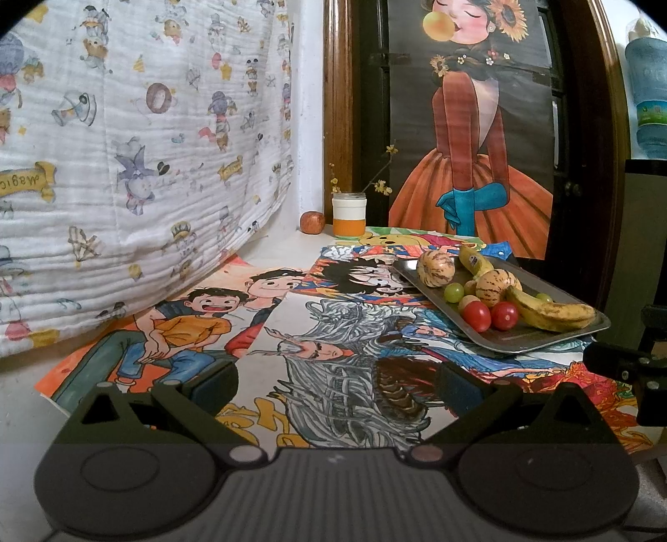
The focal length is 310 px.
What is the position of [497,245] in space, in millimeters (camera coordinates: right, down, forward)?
(320, -85, 553)

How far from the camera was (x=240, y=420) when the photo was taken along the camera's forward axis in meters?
0.162

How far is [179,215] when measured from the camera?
308 millimetres

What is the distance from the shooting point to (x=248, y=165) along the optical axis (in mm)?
452

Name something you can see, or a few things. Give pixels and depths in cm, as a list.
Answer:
- poster (471, 125): 86.0 cm
- metal tray (542, 340): 24.4 cm
- red apple (313, 222): 76.8 cm
- printed cloth (125, 146): 21.3 cm

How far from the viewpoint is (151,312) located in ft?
0.969

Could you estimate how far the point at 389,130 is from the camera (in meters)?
0.924

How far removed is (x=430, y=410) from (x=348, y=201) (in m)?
0.611

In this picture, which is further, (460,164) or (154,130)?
(460,164)

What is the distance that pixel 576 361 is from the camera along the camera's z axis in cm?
21.9

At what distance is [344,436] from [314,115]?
2.679 ft

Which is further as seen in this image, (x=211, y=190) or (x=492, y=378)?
(x=211, y=190)

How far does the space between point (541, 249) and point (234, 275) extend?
3.407ft

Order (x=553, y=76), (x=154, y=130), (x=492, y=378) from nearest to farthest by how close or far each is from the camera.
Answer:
(x=492, y=378), (x=154, y=130), (x=553, y=76)

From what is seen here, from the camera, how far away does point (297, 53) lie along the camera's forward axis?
0.668 m

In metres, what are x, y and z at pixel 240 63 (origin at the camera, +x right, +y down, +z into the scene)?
(-0.145, -0.340, 0.361)

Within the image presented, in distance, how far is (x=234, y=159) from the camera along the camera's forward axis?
408 millimetres

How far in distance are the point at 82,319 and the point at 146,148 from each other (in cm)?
17.2
